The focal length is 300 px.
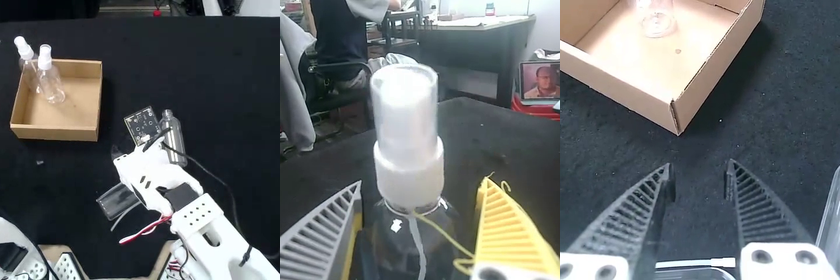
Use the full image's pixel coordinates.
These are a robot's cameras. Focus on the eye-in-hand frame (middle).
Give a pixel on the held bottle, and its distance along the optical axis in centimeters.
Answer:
[405, 244], 10.7 centimeters

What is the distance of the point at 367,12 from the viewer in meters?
1.362

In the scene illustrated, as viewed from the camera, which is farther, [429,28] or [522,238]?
[429,28]

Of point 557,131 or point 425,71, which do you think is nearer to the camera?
point 425,71

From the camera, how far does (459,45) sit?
2034mm

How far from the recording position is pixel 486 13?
76.92 inches

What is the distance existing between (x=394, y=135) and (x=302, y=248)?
0.043 meters

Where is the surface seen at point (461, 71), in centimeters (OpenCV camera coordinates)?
(29.2, -48.1, 215.2)

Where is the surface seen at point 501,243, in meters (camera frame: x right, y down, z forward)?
(0.024, 0.030, 0.091)

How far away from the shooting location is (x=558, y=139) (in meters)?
0.362

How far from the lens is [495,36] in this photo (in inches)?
69.44

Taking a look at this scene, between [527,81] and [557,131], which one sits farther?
[527,81]

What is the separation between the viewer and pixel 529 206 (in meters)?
0.261

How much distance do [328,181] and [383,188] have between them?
209 mm

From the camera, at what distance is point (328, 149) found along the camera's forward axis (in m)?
0.360

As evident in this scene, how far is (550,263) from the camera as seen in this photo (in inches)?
3.29

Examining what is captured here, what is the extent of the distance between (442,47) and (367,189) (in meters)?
1.937

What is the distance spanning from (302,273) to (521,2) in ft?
6.378
